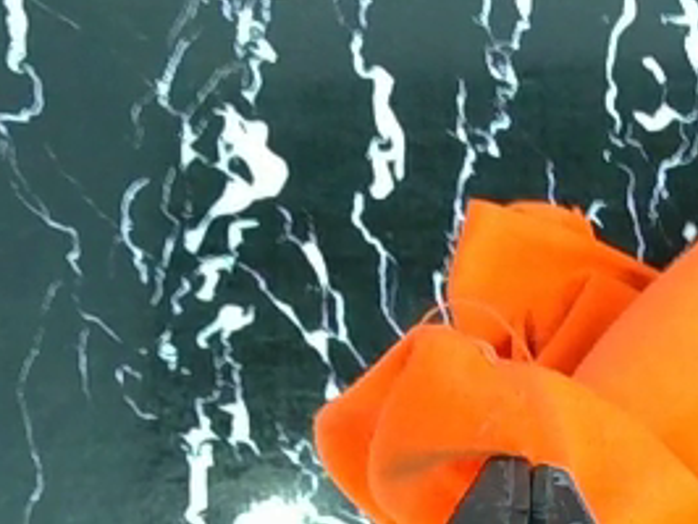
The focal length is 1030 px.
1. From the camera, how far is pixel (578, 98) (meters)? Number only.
0.405
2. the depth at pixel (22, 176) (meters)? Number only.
0.425
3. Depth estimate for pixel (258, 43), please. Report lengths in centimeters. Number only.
42.5
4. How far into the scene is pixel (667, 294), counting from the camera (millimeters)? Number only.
303
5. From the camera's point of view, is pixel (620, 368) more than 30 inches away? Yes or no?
No
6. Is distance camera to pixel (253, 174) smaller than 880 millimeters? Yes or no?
Yes
